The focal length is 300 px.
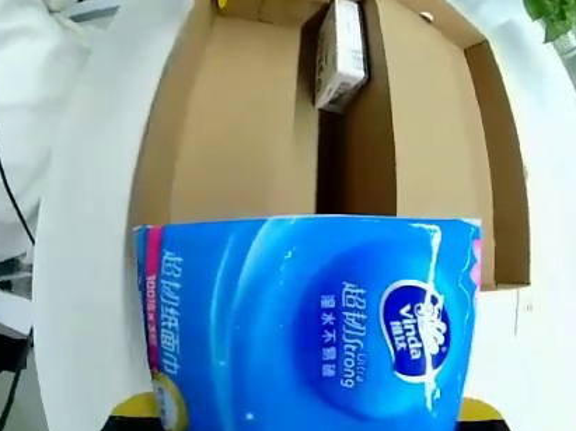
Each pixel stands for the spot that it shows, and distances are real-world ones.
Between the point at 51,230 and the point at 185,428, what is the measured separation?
0.848 ft

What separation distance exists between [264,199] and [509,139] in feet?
0.864

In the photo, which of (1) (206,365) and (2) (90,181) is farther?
(2) (90,181)

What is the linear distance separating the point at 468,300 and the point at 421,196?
145 mm

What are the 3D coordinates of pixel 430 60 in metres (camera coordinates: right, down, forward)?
(0.137, -0.160, 0.241)

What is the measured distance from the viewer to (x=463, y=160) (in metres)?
0.232

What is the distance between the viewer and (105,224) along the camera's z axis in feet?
0.746

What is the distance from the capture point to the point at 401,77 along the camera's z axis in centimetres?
20.8

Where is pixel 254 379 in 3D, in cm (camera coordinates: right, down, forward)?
(-0.8, 3.5, 5.7)

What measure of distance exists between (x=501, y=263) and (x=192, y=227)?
28.6 centimetres

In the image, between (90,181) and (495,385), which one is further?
(495,385)

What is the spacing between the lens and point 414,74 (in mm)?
219

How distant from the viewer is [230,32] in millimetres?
286

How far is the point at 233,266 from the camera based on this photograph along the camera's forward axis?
0.064m

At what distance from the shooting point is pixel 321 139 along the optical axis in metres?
0.279

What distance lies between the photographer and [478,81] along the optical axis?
276mm

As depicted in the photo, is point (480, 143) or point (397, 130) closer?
point (397, 130)
